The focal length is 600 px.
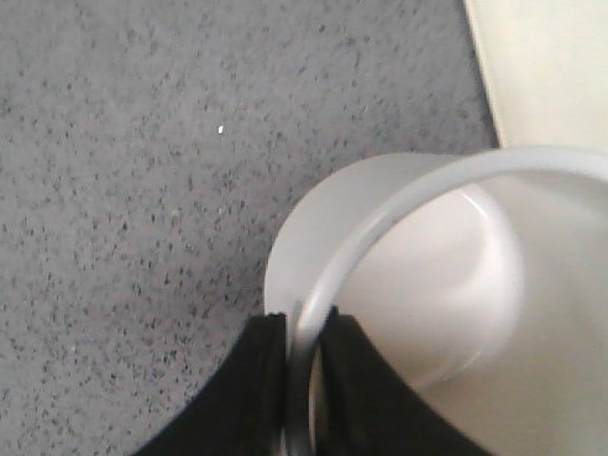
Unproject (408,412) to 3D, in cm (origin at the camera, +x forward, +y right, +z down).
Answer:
(8.3, 1.4, 2.5)

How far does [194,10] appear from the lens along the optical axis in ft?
1.115

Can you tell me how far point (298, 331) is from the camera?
0.363ft

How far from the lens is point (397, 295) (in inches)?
7.83

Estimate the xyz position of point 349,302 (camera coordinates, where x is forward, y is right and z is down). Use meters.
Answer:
(0.199, 0.015, 0.024)

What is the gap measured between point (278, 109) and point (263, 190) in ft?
0.149

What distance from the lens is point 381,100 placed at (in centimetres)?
31.8

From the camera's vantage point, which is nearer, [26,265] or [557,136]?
[557,136]

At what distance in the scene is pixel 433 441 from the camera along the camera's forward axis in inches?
2.99

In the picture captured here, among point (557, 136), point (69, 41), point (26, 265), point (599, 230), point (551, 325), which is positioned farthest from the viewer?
point (69, 41)

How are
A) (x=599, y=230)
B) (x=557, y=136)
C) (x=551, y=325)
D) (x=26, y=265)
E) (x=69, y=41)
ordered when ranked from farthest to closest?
(x=69, y=41) → (x=26, y=265) → (x=557, y=136) → (x=551, y=325) → (x=599, y=230)

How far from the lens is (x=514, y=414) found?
0.173 metres

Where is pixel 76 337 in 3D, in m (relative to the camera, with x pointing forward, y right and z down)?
(0.314, -0.117, 0.057)

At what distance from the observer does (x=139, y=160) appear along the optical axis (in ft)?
1.076

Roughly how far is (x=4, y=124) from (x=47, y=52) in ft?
0.156

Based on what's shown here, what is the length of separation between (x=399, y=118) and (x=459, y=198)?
131mm

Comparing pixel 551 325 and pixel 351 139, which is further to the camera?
pixel 351 139

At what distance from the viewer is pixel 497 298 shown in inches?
7.68

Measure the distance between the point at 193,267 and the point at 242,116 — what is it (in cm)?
8.5

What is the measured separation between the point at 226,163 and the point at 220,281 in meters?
0.063

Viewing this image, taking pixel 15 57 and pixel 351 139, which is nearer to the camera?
pixel 351 139

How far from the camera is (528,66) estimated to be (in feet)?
1.016

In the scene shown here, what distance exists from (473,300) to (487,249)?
17 mm
